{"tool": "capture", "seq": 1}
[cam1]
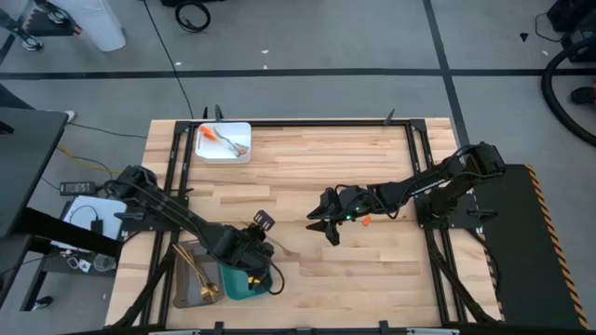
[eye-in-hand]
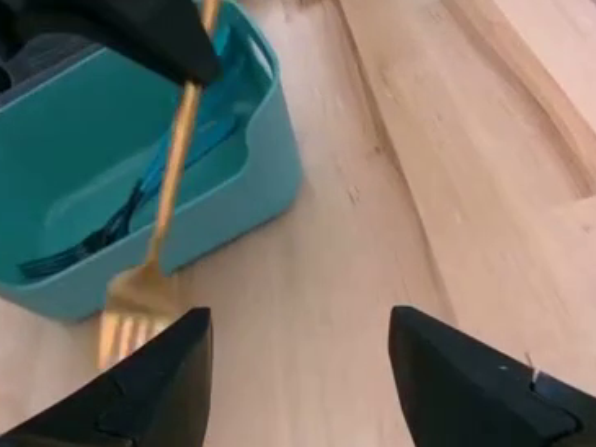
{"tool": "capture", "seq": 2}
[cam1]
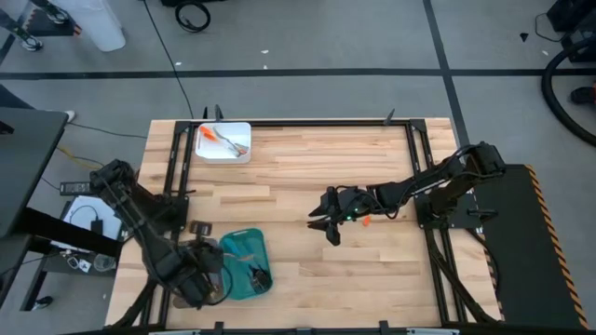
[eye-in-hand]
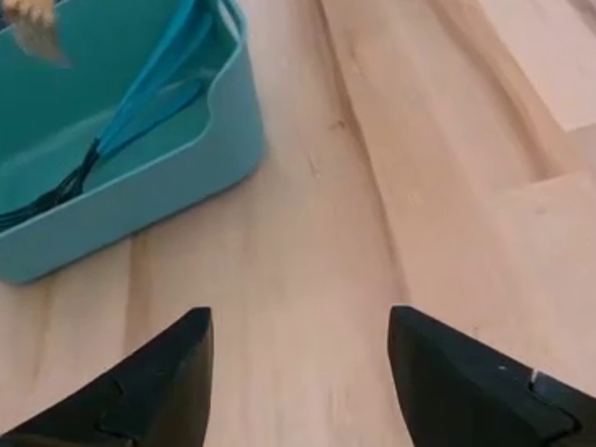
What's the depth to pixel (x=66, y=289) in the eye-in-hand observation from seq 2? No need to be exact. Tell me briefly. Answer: Estimated at 11 inches.
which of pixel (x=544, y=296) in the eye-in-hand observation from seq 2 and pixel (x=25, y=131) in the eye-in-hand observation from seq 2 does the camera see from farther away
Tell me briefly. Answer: Probably pixel (x=25, y=131) in the eye-in-hand observation from seq 2.
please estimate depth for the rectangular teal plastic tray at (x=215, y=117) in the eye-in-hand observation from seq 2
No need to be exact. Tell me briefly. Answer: That's 10 inches.
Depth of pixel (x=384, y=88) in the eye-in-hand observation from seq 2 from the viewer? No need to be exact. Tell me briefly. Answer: I'd estimate 13 inches.
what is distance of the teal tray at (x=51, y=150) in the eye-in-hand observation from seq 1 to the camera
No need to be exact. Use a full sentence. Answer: The camera is 14 inches from the teal tray at (x=51, y=150) in the eye-in-hand observation from seq 1.
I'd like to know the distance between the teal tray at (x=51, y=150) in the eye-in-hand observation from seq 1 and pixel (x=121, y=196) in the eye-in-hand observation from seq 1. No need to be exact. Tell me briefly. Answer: The distance is about 2 inches.
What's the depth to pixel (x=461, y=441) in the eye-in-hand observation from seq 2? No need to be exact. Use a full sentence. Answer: The camera is 3 inches from pixel (x=461, y=441) in the eye-in-hand observation from seq 2.
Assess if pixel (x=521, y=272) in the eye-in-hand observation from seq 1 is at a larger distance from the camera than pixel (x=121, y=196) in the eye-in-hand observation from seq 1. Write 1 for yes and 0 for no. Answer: 0
